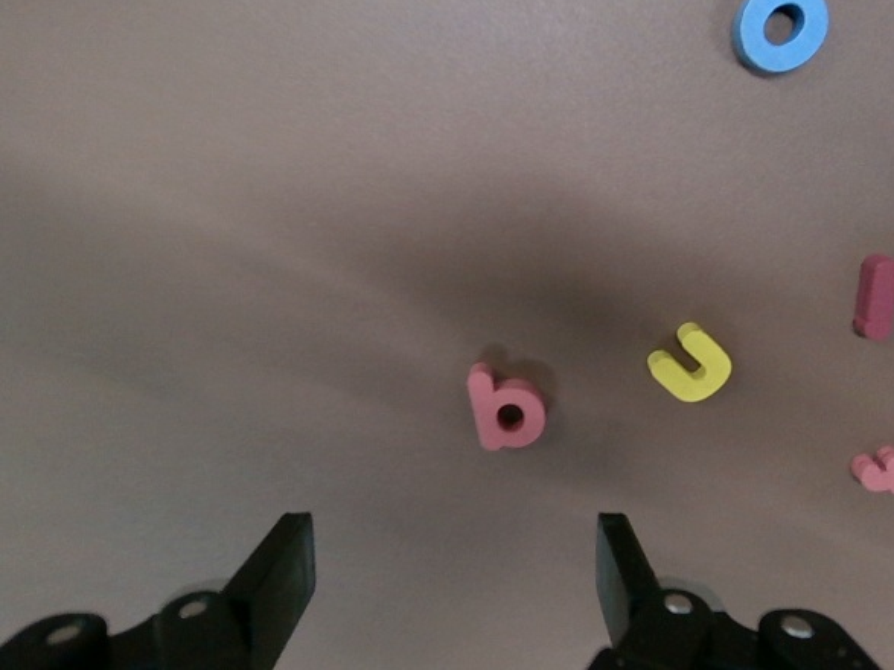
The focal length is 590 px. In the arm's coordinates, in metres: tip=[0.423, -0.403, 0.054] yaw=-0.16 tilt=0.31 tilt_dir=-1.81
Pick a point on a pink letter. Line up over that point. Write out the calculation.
Pink letter: pixel (504, 407)
Where the gripper would land: (467, 419)
Error right in the image ≈ 0.014 m
Error up in the image ≈ 0.004 m
Image right, in the arm's axes = (cos(yaw), sin(yaw)) = (cos(-0.16), sin(-0.16)) = (0.987, -0.159)
Image up, in the arm's axes = (-sin(yaw), cos(yaw)) = (0.159, 0.987)
Move = error right × image right + error up × image up = 0.014 × (0.987, -0.159) + 0.004 × (0.159, 0.987) = (0.014, 0.002) m
Goal = tip + move = (0.423, -0.403) + (0.014, 0.002) = (0.437, -0.401) m
Distance to move = √(0.014² + 0.002²) = 0.014 m
Lined up already (within 0.02 m)? 0.014 < 0.02, so yes
